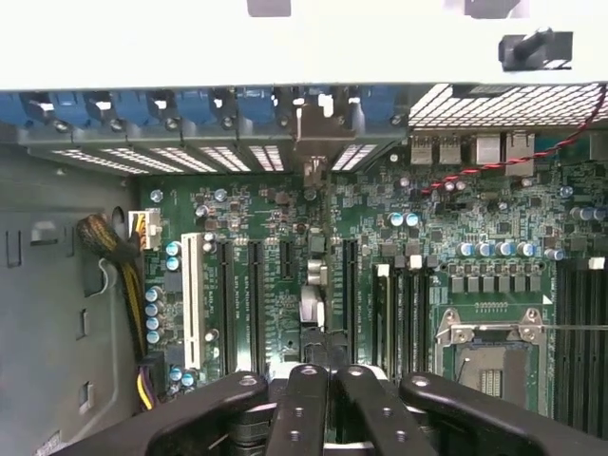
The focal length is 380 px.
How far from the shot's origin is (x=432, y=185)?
8.67 inches

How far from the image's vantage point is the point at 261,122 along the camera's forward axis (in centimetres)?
13.3

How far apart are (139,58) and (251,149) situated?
0.222 ft

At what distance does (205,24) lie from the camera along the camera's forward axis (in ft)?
0.31

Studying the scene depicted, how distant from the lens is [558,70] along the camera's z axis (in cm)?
9.7

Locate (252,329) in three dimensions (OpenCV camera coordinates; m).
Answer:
(-0.034, 0.064, 0.248)

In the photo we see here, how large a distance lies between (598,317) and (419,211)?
0.467 ft

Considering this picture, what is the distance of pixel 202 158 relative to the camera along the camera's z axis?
0.18 m

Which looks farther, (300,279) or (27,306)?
(300,279)

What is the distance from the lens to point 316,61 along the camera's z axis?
9.5cm

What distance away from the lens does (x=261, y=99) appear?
122 mm

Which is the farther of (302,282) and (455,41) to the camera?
(302,282)

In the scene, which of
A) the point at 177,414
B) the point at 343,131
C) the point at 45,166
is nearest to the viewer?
the point at 177,414

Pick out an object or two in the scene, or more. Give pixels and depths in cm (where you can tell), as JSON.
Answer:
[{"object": "empty CPU socket", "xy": [489, 356], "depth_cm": 25.0}, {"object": "gpu", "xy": [312, 285]}, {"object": "motherboard", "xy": [475, 275], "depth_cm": 24.8}, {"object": "blue slot clips", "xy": [180, 107], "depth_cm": 12.4}]

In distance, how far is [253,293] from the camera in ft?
0.81

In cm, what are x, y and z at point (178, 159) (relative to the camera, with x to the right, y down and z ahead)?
(-5.9, -3.5, 17.8)

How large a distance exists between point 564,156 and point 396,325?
15.8cm

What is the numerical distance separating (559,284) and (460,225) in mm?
78
